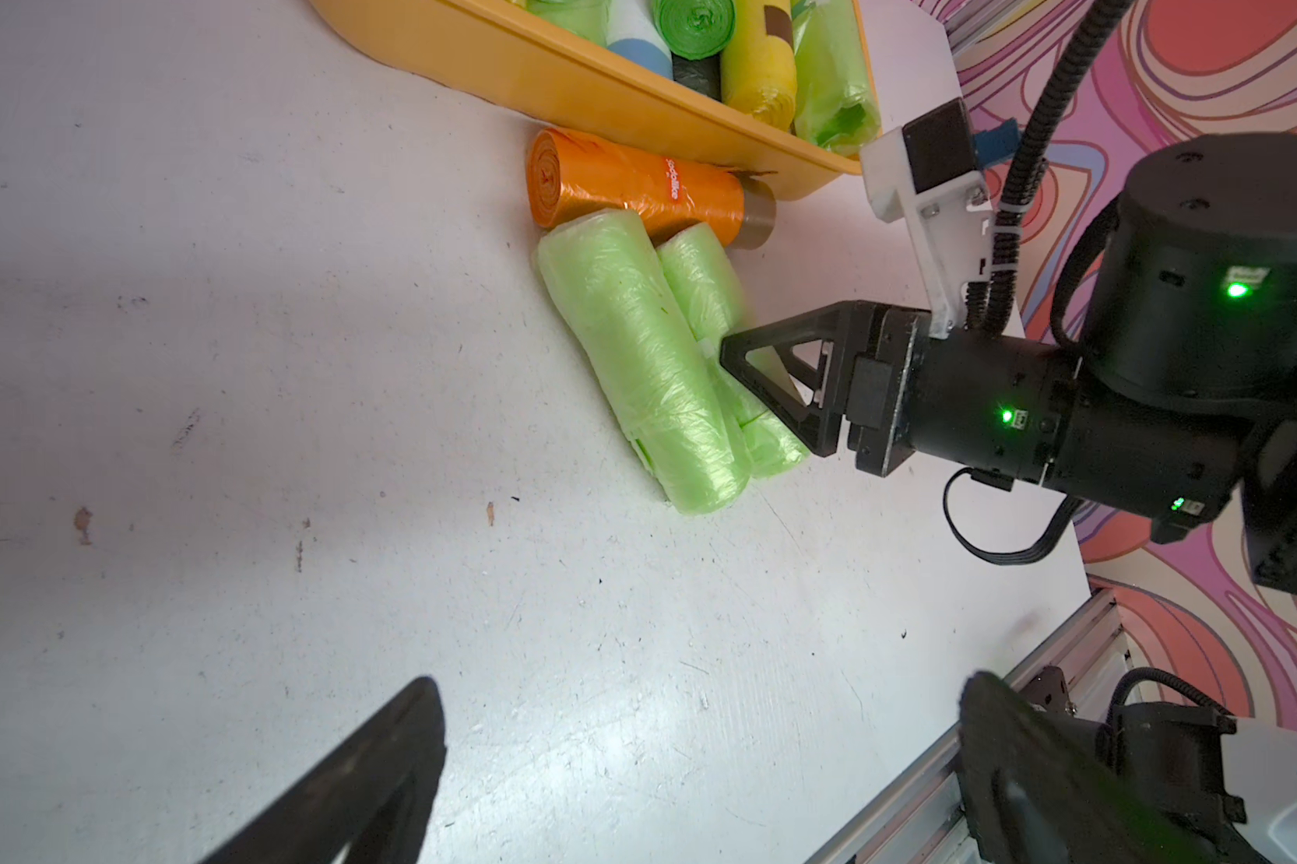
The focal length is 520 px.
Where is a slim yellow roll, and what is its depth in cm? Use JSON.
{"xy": [758, 72], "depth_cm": 28.9}
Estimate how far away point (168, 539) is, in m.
0.171
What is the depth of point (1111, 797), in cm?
6.5
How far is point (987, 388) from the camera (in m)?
0.217
